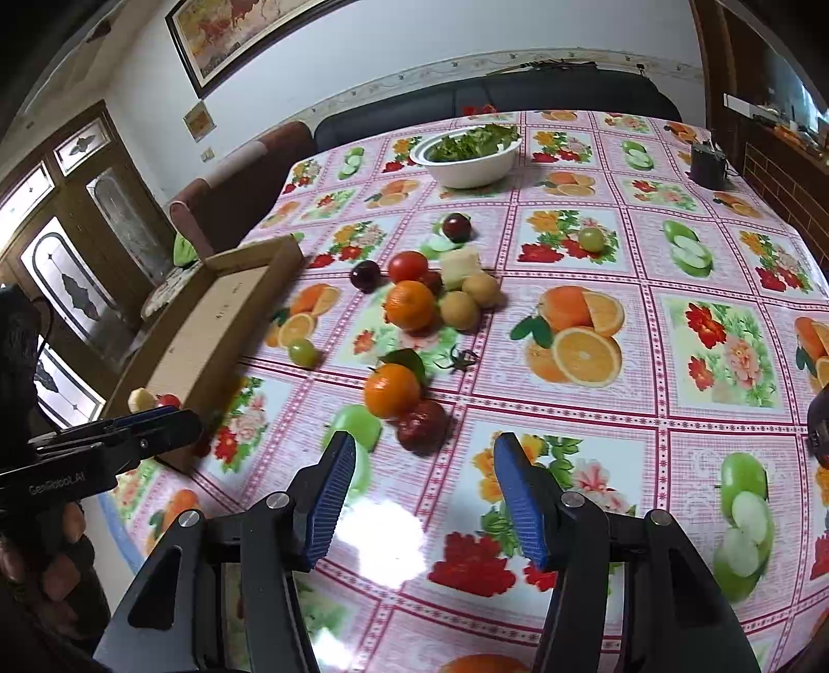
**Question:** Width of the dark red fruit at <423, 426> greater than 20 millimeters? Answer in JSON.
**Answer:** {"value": true}

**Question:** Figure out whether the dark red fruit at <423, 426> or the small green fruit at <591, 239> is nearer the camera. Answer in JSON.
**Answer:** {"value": "dark red fruit"}

